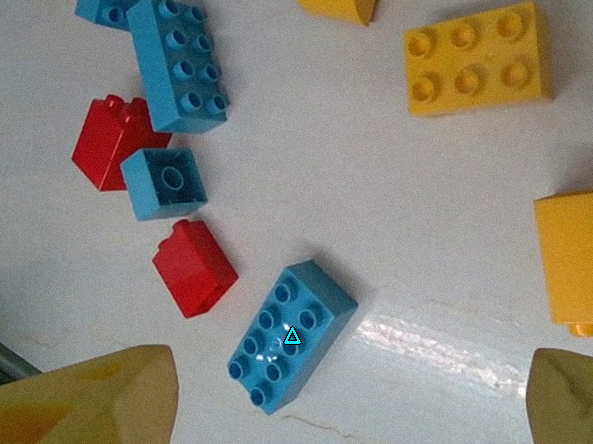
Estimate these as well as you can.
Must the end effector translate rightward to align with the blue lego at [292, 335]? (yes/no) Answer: No.
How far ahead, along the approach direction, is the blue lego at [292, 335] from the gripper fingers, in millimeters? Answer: 106 mm.
